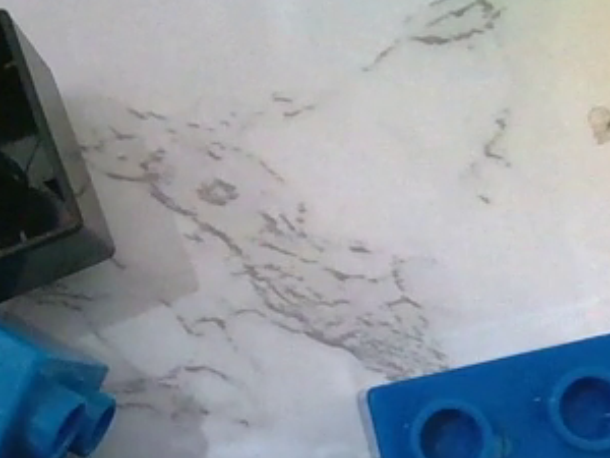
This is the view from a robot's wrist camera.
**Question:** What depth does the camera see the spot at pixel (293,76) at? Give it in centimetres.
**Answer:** around 12.7 cm

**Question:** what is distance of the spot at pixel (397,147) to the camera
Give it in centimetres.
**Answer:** around 12.4 cm

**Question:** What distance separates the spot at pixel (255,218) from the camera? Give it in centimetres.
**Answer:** around 12.2 cm

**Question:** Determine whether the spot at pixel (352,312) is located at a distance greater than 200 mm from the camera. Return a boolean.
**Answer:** false

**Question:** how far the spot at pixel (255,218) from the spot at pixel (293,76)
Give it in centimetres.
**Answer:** around 2.3 cm

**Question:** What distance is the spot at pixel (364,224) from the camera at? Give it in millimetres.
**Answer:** around 122 mm

